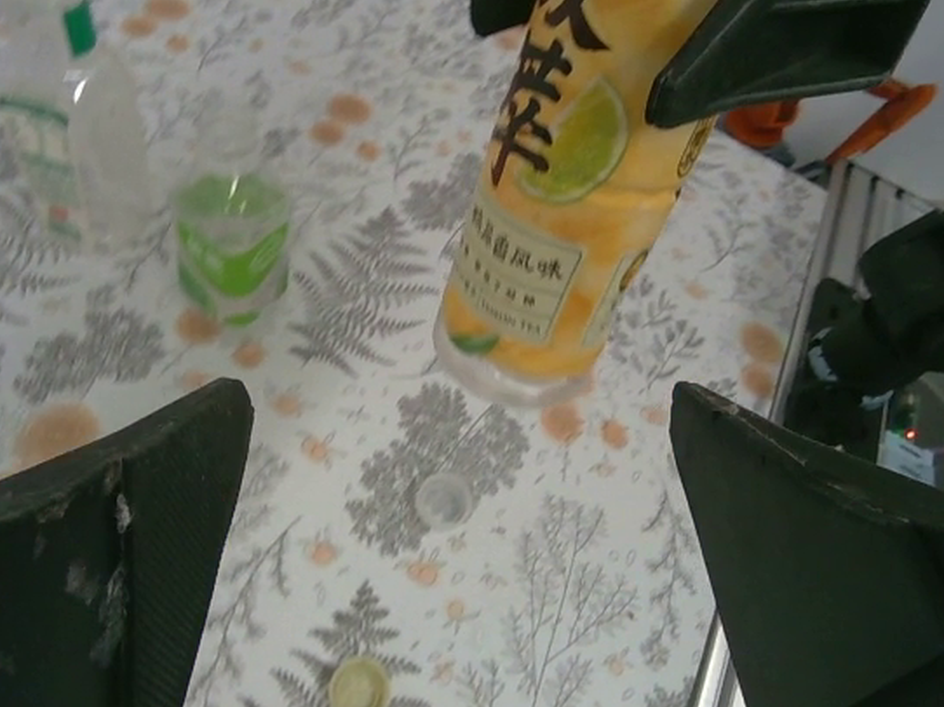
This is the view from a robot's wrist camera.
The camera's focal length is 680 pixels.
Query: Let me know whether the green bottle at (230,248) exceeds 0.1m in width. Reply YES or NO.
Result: NO.
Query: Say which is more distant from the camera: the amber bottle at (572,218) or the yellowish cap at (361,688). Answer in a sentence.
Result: Of the amber bottle at (572,218) and the yellowish cap at (361,688), the more remote from the camera is the yellowish cap.
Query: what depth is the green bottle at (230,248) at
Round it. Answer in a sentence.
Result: The green bottle at (230,248) lies at roughly 0.37m from the camera.
